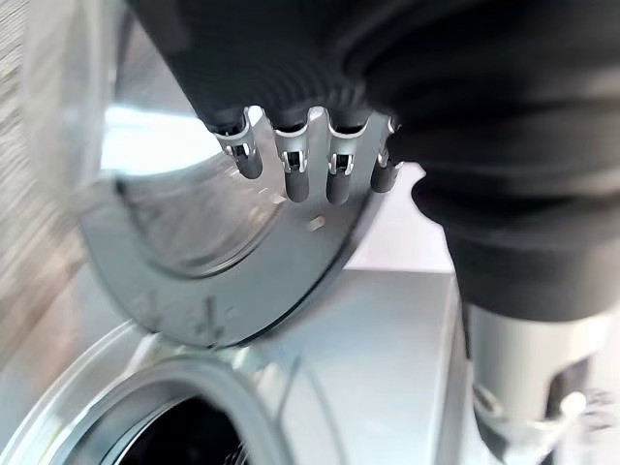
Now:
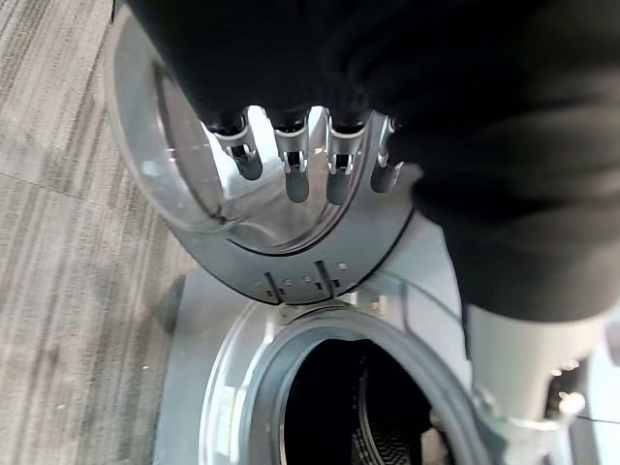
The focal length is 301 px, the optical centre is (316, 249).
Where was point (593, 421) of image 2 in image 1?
out of view
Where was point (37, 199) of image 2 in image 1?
out of view
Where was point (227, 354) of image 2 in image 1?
[74, 375]
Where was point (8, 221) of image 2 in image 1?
out of view
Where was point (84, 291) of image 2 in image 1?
out of view
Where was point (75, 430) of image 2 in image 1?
out of view
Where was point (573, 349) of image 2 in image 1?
on the gripper
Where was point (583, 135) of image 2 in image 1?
on the gripper
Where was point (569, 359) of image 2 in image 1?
on the gripper
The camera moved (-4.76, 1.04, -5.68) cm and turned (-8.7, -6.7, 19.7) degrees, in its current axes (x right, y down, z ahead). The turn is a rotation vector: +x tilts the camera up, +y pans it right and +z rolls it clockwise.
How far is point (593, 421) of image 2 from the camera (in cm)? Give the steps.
In image 1: out of view, so can't triangulate
Estimated depth ~ 21.1 cm
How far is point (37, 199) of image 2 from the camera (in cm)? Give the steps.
In image 1: out of view, so can't triangulate
Estimated depth ~ 49.1 cm
